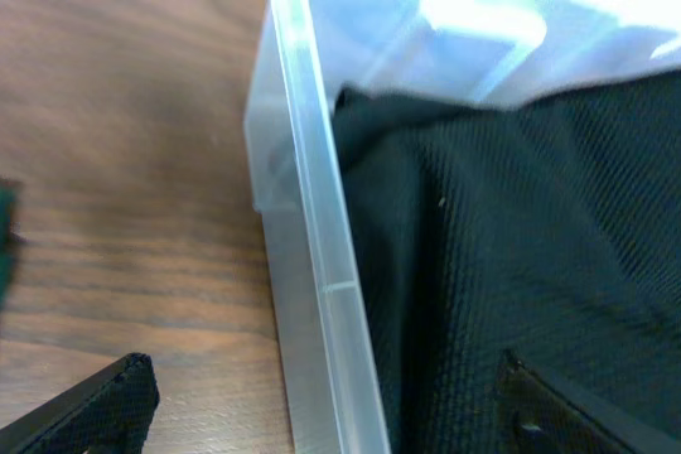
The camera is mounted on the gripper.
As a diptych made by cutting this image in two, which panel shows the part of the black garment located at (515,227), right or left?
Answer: Right.
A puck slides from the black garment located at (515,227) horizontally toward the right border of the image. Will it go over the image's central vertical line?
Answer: No.
